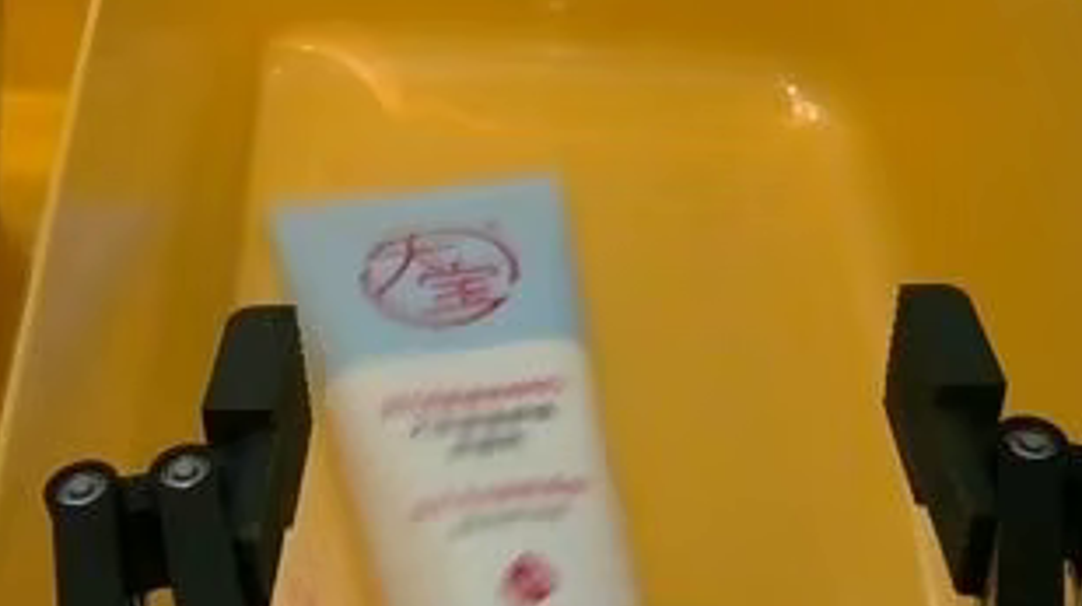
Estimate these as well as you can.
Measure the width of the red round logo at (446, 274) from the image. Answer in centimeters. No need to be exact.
4 centimeters.

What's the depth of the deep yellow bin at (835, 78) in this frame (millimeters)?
423 millimeters.

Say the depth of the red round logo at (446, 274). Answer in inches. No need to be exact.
14 inches.

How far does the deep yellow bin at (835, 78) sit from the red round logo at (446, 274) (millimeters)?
148 millimeters.

